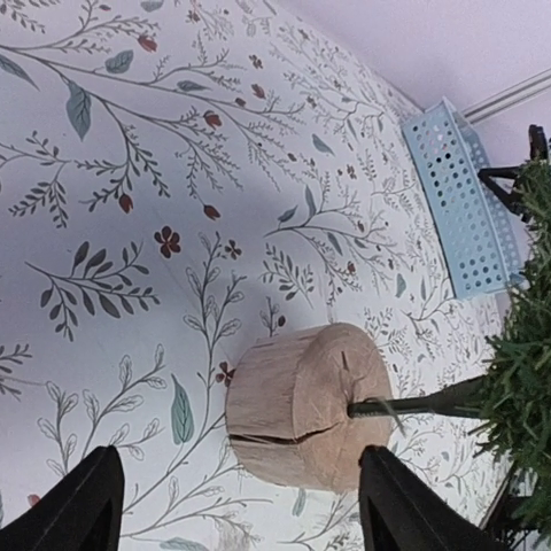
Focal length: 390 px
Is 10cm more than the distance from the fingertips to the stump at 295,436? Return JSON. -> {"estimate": true}
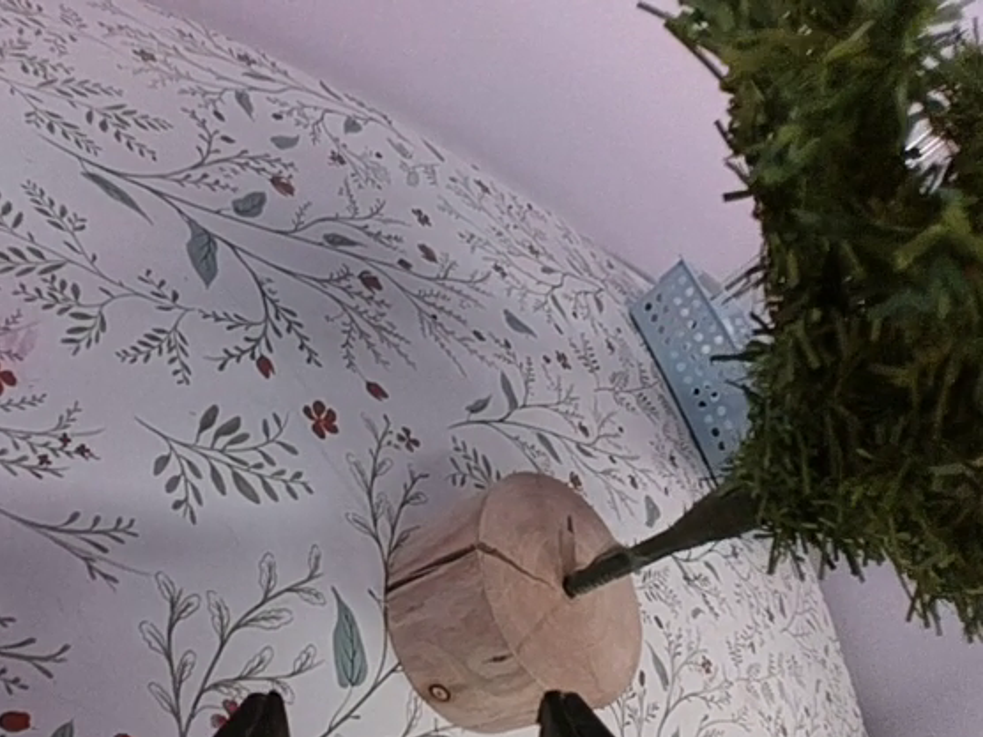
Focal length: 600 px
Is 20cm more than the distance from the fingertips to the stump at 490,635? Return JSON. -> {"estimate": true}
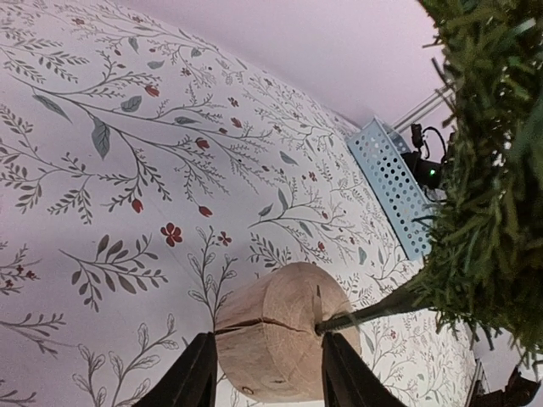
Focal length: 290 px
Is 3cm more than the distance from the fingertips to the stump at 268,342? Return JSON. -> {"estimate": false}
